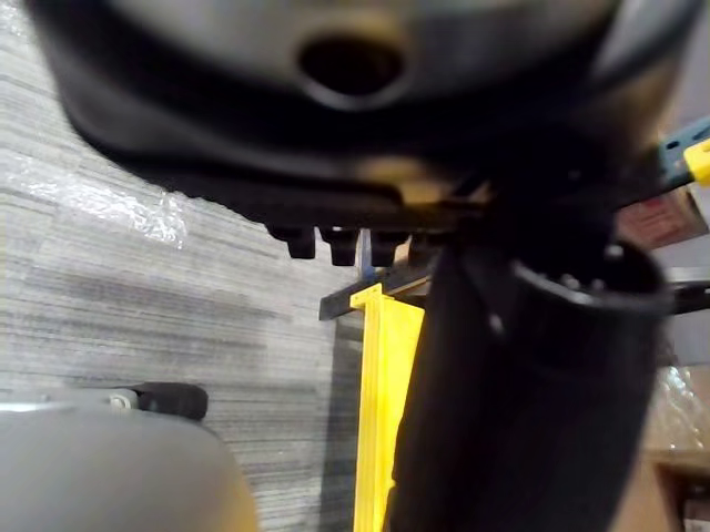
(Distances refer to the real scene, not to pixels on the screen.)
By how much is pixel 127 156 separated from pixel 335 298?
2.282 ft

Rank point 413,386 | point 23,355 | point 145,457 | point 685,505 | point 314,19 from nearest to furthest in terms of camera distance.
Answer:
1. point 314,19
2. point 413,386
3. point 145,457
4. point 685,505
5. point 23,355

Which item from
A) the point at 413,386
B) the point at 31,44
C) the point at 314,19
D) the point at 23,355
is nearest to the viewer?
the point at 314,19

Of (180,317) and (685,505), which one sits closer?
(685,505)

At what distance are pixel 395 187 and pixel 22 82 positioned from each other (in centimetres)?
82.6

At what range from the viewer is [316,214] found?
0.07 meters

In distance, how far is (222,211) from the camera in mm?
679

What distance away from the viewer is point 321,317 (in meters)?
0.75

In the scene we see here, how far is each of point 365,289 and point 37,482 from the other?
0.55 meters

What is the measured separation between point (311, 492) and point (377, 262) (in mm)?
658

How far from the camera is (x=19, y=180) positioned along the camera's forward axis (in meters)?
0.50

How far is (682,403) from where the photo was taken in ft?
1.20

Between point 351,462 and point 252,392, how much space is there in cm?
26.0

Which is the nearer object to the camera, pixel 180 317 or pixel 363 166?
pixel 363 166

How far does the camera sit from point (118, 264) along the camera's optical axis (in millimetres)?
552

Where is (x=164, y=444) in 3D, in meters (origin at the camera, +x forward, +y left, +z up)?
(0.134, 0.083, -0.063)

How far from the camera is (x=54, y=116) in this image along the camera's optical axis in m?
0.55

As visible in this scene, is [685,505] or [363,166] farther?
[685,505]

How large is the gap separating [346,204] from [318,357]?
68.5 centimetres

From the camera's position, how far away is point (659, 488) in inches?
14.79

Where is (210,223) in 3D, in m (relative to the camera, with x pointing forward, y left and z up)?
(0.657, 0.318, 0.126)

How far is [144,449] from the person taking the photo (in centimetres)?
12.8

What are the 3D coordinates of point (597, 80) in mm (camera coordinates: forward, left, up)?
(42, -29, 26)
